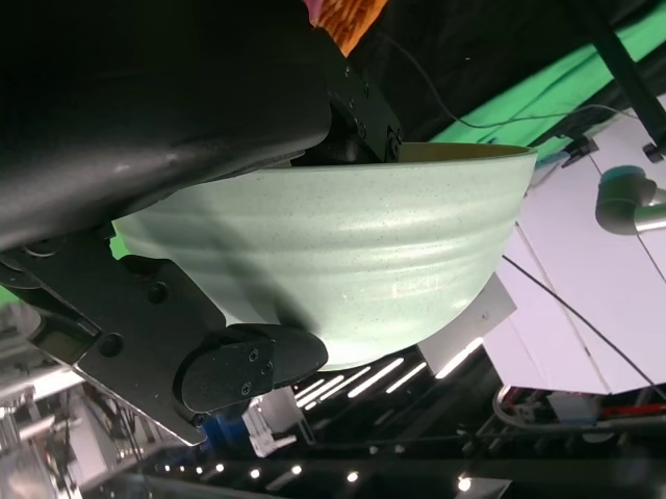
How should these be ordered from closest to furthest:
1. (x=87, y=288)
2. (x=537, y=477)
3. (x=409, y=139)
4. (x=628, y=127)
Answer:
1. (x=87, y=288)
2. (x=409, y=139)
3. (x=628, y=127)
4. (x=537, y=477)

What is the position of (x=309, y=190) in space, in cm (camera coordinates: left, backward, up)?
(0.6, -8.7, 1.2)

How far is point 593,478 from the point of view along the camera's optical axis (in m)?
3.048

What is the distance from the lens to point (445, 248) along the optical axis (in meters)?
0.104

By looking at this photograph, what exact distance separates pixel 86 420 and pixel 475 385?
14.102 ft

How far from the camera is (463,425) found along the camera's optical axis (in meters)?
4.697

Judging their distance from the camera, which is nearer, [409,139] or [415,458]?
[409,139]

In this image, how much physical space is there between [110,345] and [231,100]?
0.044 meters

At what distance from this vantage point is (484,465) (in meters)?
3.735

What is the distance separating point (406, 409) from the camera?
5.072 metres

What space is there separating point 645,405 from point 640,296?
293.0cm

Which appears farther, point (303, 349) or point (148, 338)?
point (303, 349)

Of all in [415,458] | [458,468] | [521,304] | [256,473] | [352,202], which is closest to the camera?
[352,202]

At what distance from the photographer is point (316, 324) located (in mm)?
109

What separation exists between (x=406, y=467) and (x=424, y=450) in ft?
1.047

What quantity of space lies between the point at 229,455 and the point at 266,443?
3678 mm

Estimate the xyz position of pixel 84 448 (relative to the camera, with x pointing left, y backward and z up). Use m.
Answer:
(2.668, -4.227, -2.084)

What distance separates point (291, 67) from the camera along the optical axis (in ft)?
0.215

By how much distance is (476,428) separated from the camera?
460.1cm

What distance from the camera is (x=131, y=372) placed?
0.068m

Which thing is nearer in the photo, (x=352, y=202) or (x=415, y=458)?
(x=352, y=202)

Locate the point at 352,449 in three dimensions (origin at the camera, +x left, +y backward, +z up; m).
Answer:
(-0.155, -4.950, -2.431)

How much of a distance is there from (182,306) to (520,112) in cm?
68.4
